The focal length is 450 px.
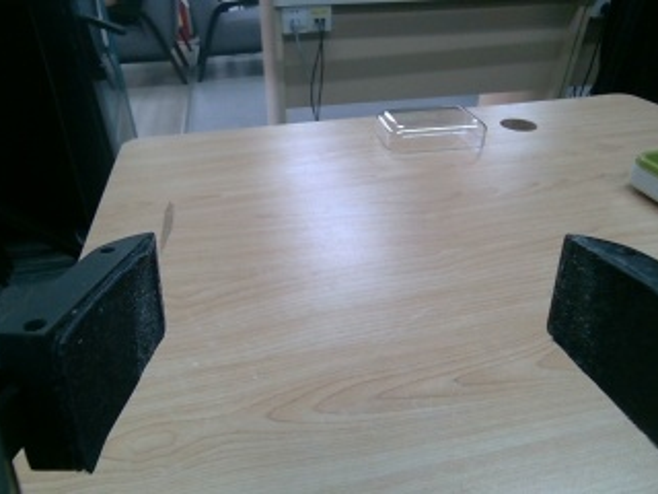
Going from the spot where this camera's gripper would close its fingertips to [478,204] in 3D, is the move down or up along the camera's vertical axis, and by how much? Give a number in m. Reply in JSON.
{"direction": "up", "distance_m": 0.044}

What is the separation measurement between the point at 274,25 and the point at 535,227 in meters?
1.310

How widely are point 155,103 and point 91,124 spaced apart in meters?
1.449

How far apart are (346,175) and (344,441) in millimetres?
325

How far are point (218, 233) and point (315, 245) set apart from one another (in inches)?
3.73

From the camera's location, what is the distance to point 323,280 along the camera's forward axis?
1.182 ft

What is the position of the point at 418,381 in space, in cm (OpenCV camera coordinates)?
(5.5, 8.4, 28.0)

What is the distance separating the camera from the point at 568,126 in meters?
0.618

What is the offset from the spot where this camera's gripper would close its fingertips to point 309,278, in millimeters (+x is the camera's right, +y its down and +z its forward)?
(-21, 24, 250)

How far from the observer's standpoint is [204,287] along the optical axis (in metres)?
0.356

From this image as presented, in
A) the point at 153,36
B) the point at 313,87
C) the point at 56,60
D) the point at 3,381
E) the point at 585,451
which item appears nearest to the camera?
the point at 3,381

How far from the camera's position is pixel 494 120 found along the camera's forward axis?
2.114 feet

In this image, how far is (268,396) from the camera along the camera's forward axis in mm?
271

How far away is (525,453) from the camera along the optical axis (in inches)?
9.46

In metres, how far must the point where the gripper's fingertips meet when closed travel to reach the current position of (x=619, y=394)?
0.061

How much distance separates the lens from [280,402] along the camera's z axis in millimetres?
267

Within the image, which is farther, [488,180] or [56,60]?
[56,60]

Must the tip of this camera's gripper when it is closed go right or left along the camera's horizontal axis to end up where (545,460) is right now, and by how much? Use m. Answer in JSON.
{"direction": "right", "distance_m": 0.108}

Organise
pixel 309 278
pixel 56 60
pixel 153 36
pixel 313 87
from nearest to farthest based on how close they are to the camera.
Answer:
pixel 309 278
pixel 56 60
pixel 313 87
pixel 153 36

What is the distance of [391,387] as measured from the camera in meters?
0.276

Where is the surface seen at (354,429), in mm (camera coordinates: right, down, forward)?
(14, 103, 253)

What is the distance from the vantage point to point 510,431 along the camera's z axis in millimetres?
251

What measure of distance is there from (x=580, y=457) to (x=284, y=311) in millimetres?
200

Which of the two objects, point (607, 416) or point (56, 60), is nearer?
point (607, 416)

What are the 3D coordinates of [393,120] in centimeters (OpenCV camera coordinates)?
(8.9, -17.5, 62.1)

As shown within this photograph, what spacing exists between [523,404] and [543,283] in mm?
122

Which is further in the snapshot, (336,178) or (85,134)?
(85,134)
